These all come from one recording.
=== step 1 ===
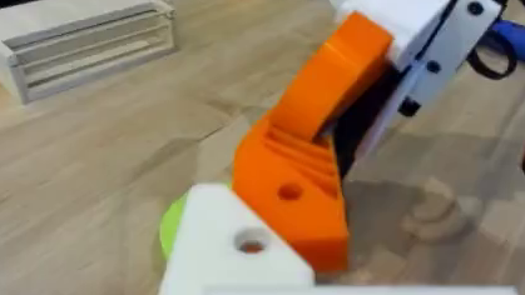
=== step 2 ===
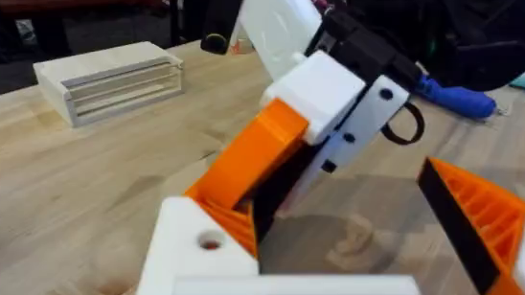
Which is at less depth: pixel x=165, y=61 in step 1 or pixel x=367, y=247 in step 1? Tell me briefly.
Pretty sure it's pixel x=367, y=247 in step 1.

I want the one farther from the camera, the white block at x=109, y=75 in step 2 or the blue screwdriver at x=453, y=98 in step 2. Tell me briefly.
The blue screwdriver sits farther back.

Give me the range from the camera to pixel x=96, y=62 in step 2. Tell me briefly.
Roughly 51.8 centimetres from the viewpoint.

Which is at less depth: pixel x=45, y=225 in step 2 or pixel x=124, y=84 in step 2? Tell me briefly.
Pixel x=45, y=225 in step 2 sits closer.

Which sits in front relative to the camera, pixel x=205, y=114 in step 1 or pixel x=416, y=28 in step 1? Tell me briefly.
Pixel x=416, y=28 in step 1 is closer to the camera.

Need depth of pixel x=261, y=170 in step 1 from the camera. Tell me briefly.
Roughly 16.0 centimetres.

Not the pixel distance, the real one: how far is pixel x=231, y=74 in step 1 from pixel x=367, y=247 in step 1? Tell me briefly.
Around 27.6 centimetres.

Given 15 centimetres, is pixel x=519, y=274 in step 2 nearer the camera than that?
yes

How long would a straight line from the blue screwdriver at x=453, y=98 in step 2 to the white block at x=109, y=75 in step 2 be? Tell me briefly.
Estimated: 56.0 centimetres.

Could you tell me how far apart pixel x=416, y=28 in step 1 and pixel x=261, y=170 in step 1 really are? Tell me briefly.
8.7 centimetres

